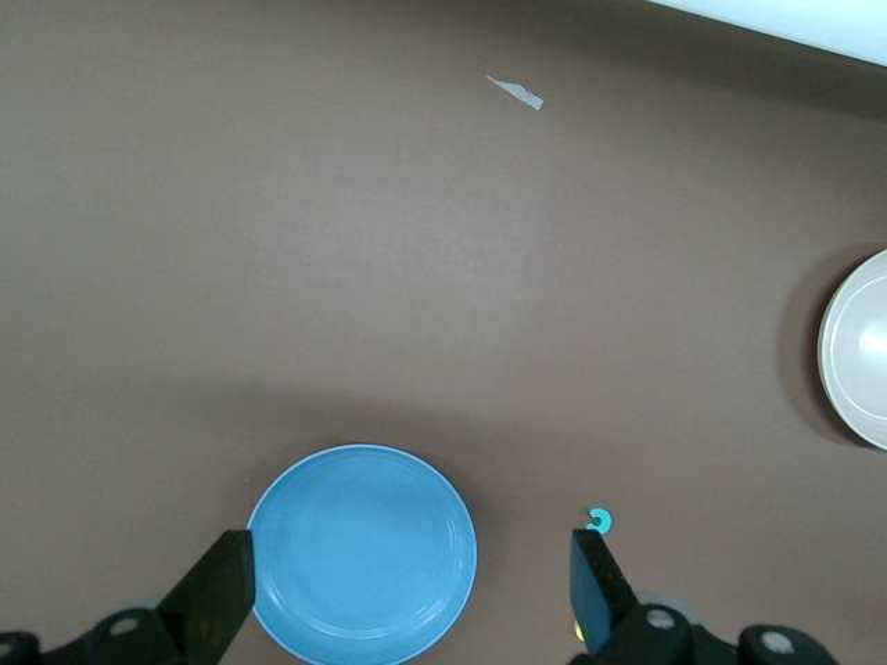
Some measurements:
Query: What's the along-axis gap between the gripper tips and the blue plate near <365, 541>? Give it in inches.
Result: About 11.8 in.
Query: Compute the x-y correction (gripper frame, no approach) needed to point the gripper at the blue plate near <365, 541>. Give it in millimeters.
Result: Left: 63 mm / down: 144 mm.
